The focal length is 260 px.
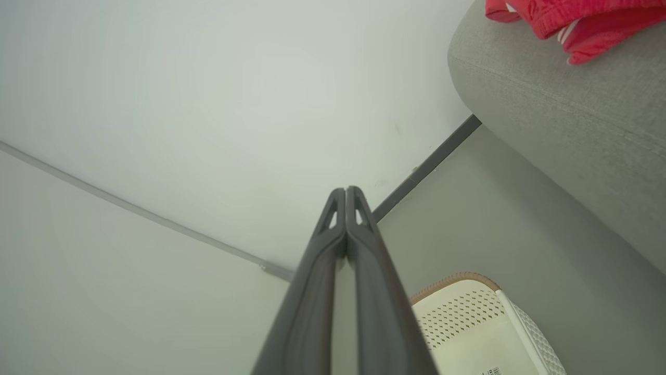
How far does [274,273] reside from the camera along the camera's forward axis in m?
1.129

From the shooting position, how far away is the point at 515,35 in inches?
10.61

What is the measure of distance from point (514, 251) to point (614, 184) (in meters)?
0.405

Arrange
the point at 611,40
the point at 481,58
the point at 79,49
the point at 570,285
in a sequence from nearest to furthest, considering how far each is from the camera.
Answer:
the point at 611,40 → the point at 481,58 → the point at 570,285 → the point at 79,49

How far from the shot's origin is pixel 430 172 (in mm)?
870

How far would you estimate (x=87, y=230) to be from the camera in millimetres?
818

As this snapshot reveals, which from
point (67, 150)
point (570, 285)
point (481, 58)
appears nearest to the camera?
point (481, 58)

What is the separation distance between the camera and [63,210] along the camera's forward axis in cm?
80.6

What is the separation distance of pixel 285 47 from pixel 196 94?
10.79 inches

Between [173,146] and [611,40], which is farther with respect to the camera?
[173,146]

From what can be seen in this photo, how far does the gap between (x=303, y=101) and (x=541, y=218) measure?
636mm

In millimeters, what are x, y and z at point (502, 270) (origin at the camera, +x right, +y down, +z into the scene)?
(357, 134, 545)

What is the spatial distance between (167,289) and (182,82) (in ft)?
2.145

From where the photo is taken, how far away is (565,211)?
1.623 ft

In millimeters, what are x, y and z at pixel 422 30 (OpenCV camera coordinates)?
(216, -439, 632)

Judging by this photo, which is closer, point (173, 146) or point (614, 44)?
point (614, 44)

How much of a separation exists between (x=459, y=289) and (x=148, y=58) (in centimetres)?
87.8

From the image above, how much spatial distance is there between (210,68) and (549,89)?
2.345 ft

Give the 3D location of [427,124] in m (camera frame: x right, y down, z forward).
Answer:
(0.280, -0.252, 0.777)

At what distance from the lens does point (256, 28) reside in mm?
608

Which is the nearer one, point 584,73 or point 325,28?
point 584,73

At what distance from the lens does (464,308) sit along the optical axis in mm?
470

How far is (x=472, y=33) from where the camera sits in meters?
0.350
